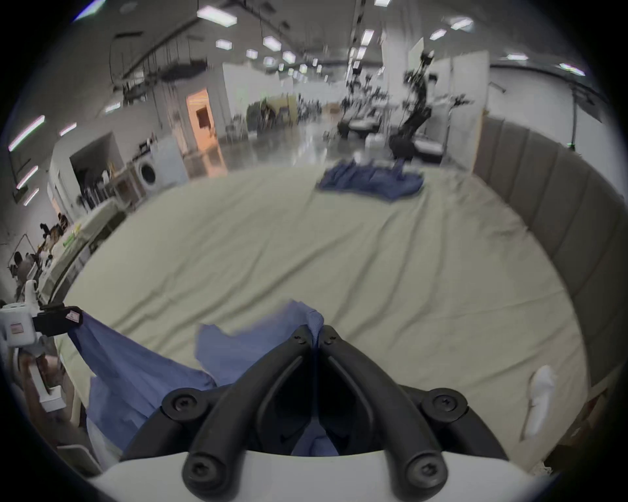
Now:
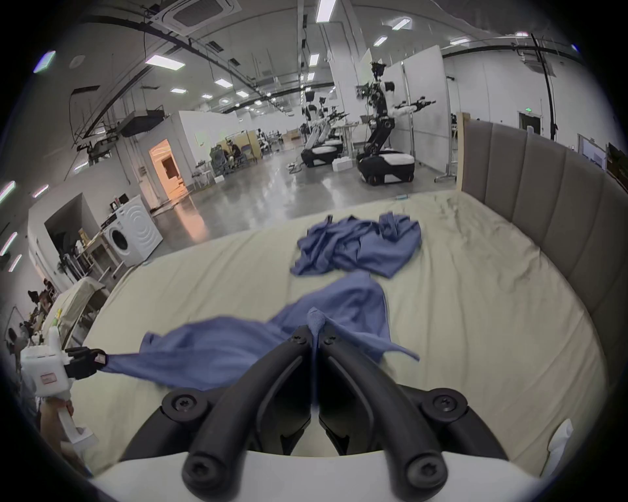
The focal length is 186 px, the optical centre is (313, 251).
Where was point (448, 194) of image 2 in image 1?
[459, 173]
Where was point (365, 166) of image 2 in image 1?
[395, 146]
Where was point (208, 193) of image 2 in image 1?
[239, 147]
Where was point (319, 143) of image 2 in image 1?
[357, 118]
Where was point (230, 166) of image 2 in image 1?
[264, 125]
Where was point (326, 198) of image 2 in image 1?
hidden
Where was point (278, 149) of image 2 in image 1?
[315, 117]
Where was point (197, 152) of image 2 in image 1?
[234, 106]
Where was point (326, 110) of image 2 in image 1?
[370, 88]
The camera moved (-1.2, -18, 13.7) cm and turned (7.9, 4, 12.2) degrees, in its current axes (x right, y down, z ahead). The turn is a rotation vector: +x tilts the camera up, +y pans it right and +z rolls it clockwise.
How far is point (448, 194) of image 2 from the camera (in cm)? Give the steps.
Same point in image 1: (459, 173)
Lens distortion: too large to triangulate
Depth: about 66.0 cm
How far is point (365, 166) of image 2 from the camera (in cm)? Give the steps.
Same point in image 1: (395, 146)
Lens distortion: too large to triangulate
Depth: about 199.6 cm
